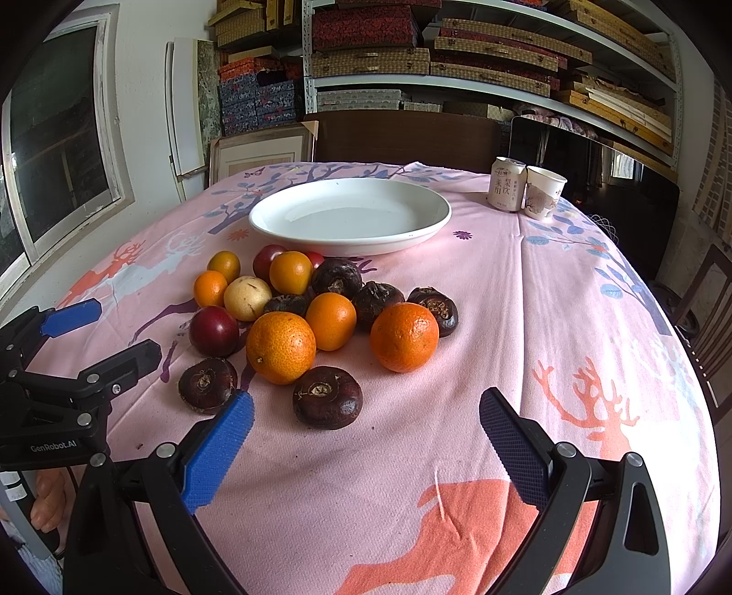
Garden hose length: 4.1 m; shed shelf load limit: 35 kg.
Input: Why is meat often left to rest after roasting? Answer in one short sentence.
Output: Resting helps the meat keep more of its juices when it is cut.
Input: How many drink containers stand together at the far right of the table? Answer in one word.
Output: Two
Input: Tell me the distance between the paper cup at 544,191 and the small drink can at 507,184. (Unit: cm) Answer in JSON.
Output: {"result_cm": 6.5}
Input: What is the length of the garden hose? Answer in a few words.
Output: 4.1 m
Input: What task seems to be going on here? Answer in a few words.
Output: Putting produce on a plate
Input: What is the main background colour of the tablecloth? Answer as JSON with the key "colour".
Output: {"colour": "pink"}
